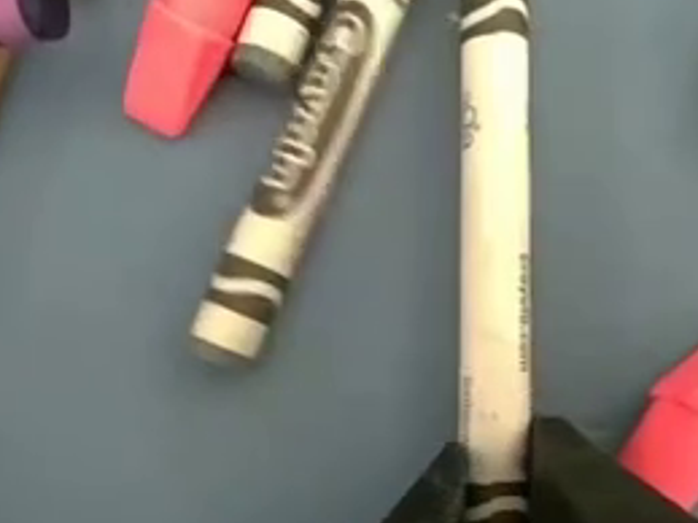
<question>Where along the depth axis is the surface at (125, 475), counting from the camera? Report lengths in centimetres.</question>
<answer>From the lens, the surface at (125, 475) is about 11.0 cm away.</answer>
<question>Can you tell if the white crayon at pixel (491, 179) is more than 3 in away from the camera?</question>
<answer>yes</answer>
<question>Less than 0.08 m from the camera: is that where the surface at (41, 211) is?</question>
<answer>no</answer>
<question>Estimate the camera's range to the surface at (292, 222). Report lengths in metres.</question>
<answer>The surface at (292, 222) sits 0.107 m from the camera.</answer>
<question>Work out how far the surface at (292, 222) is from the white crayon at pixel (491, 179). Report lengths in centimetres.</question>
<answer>A string stretched from the surface at (292, 222) to the white crayon at pixel (491, 179) would measure 2.5 cm.</answer>
